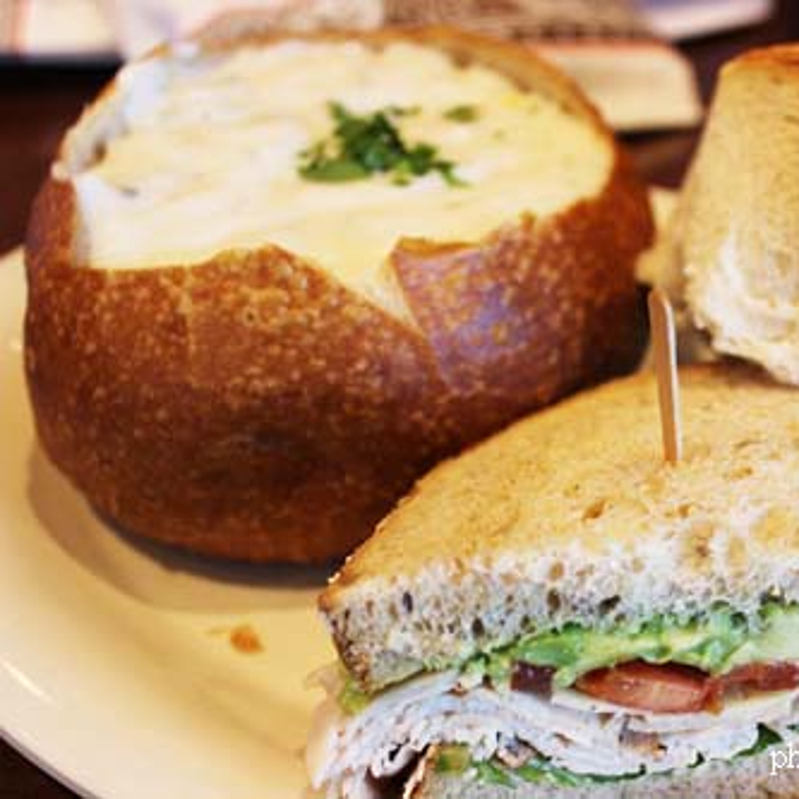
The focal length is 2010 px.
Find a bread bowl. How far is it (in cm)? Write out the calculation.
Location: (317, 284)
Opposite edges: (29, 394), (625, 164)
Size in pixels = sqrt((625 - 29)**2 + (394 - 164)**2) = 639 px
Actual size ~ 11.9 cm
Depth = focal length * actual size / size in pixels = 2010 * 11.9 / 639 = 37.4 cm
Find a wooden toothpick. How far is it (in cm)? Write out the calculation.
Location: (665, 375)
Opposite edges: (658, 289), (675, 461)
Size in pixels = sqrt((675 - 658)**2 + (461 - 289)**2) = 173 px
Actual size ~ 2.9 cm
Depth = focal length * actual size / size in pixels = 2010 * 2.9 / 173 = 33.7 cm
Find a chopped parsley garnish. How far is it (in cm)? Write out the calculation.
Location: (373, 149)
Opposite edges: (301, 152), (452, 161)
Size in pixels = sqrt((452 - 301)**2 + (161 - 152)**2) = 151 px
Actual size ~ 3.1 cm
Depth = focal length * actual size / size in pixels = 2010 * 3.1 / 151 = 41.3 cm
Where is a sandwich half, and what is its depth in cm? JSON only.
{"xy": [697, 598], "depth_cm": 31.8}
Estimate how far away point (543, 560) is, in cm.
31.6
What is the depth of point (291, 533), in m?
0.372
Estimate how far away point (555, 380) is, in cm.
38.8
